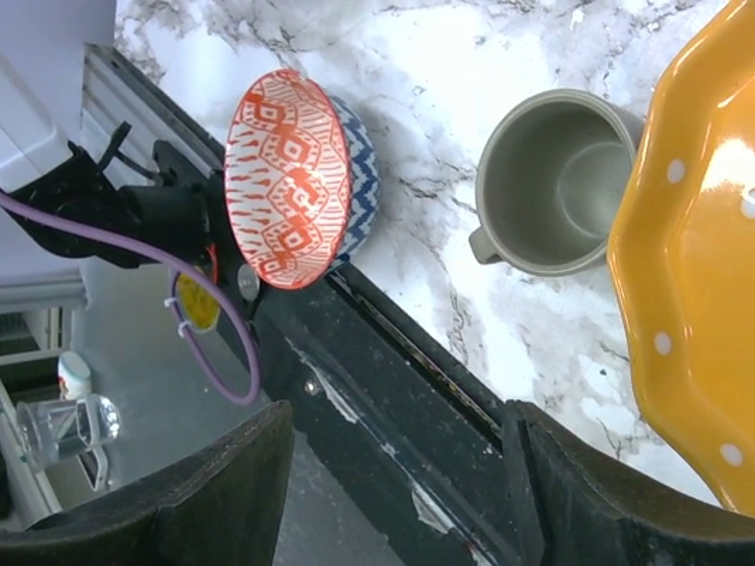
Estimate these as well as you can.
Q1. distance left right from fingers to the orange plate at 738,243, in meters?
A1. Approximately 0.101 metres right.

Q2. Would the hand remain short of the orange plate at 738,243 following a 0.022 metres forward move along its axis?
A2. yes

